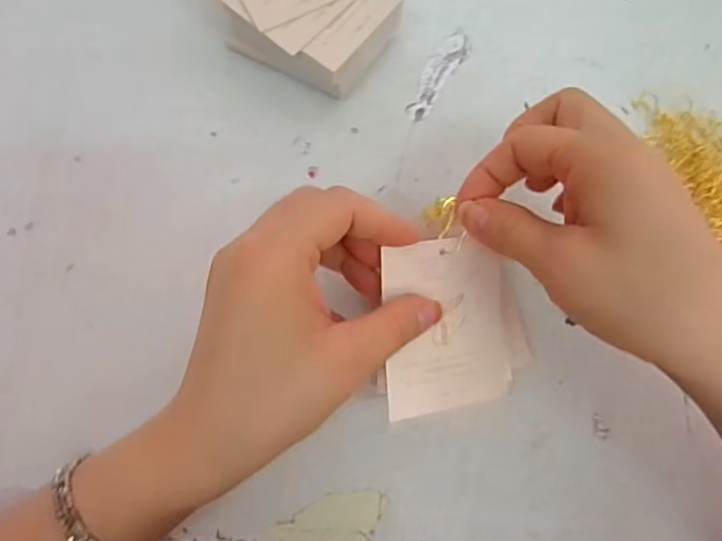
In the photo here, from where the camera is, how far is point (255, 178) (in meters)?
0.336

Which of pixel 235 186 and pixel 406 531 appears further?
pixel 235 186

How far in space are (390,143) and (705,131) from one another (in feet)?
0.580

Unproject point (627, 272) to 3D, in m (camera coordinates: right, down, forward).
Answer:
(0.091, 0.001, 0.211)

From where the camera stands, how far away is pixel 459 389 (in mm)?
283

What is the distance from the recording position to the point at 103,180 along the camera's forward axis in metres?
0.337

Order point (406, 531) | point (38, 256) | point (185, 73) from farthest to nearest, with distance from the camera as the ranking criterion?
point (185, 73) → point (38, 256) → point (406, 531)

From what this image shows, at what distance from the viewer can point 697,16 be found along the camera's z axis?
37.0 centimetres

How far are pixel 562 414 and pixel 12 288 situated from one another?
0.295 meters

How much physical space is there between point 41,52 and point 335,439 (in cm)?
29.1

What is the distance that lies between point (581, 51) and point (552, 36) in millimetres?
19

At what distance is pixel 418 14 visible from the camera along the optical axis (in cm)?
37.2

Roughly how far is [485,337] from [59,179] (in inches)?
9.87

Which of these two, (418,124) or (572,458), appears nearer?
(572,458)

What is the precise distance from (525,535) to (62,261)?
10.90 inches

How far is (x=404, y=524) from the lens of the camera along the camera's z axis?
28.7 centimetres

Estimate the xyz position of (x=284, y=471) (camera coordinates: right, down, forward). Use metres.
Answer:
(-0.038, 0.099, 0.292)

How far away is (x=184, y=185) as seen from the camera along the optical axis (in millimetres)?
336

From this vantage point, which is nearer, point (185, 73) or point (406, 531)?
point (406, 531)

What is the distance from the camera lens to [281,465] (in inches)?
11.51

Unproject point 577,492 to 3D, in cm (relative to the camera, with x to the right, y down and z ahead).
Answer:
(10.3, 10.7, 29.4)

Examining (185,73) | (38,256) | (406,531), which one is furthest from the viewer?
(185,73)

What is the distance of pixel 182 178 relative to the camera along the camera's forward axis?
1.107ft
